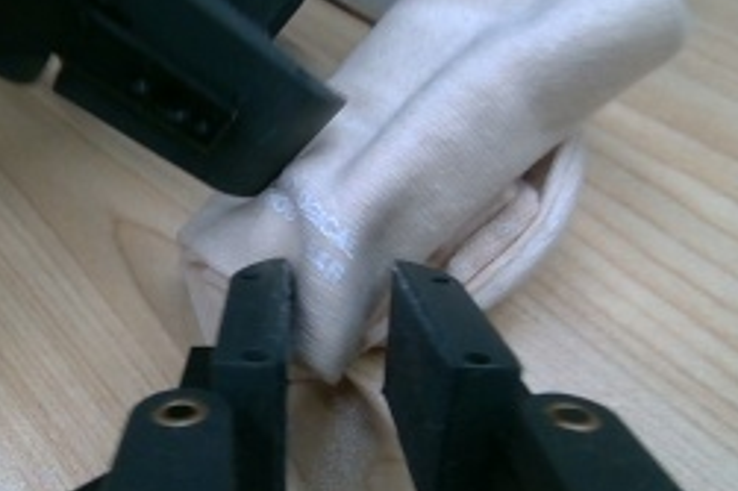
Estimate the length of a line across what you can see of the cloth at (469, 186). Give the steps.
Actual span ≈ 4.6 cm
Opposite edges: (341, 65), (542, 255)
Span in pixels = √((542 - 341)² + (255 - 65)²) = 277 px
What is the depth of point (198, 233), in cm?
10.9
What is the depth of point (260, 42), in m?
0.09
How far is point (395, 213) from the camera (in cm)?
9.2
